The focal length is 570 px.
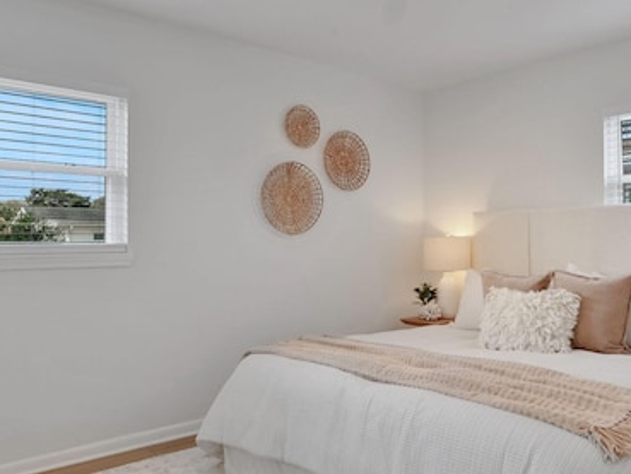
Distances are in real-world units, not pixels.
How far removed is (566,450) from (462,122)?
353 centimetres

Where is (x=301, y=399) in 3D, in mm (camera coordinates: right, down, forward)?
(-53, 714, 2520)

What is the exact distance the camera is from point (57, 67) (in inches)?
132

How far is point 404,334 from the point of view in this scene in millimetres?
3508

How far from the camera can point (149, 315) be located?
3627 mm

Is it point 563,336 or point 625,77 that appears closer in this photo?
point 563,336

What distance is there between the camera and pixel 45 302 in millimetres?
3299

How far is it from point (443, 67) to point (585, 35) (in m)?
1.10

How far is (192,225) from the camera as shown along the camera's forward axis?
12.4 feet

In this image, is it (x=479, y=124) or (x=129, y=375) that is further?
(x=479, y=124)

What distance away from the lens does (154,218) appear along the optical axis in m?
3.65

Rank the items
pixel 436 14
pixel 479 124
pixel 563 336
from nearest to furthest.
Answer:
pixel 563 336
pixel 436 14
pixel 479 124

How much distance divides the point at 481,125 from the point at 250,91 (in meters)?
1.86

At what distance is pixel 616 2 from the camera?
3.01m

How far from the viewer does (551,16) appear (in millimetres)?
3244

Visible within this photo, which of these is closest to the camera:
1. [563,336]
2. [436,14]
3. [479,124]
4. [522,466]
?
[522,466]

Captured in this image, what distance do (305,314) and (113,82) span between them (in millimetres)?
1984

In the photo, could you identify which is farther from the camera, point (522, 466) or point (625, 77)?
point (625, 77)

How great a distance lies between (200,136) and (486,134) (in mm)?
2220

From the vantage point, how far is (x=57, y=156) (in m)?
3.39

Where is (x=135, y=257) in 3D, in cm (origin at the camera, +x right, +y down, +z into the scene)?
(-106, 12, 358)

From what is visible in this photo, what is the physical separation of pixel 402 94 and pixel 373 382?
320 centimetres

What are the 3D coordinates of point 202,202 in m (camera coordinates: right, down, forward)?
(-0.72, -0.22, 3.83)
